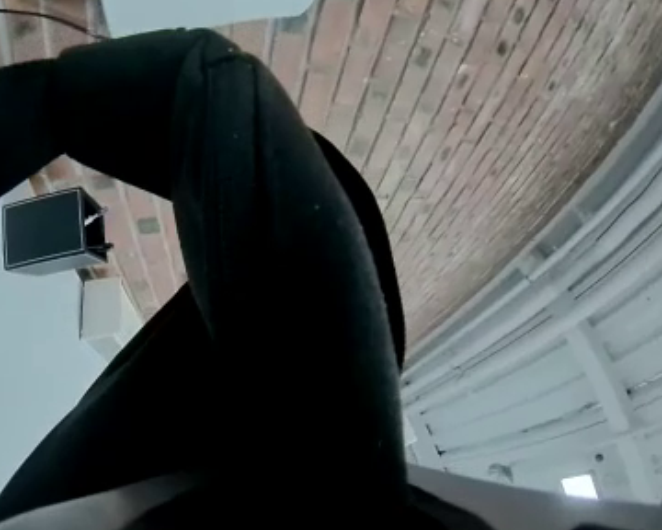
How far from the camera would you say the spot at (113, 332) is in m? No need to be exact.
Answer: 0.42 m.
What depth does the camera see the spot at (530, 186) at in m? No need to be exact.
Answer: 0.92 m.
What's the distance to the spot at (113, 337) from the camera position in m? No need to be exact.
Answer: 0.42 m.
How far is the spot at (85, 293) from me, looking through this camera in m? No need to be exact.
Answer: 0.44 m.
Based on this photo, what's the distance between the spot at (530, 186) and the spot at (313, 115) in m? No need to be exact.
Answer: 0.87 m.
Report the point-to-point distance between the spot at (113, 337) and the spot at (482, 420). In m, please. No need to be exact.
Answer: 2.55 m.
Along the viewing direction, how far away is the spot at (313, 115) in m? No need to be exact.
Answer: 0.47 m.
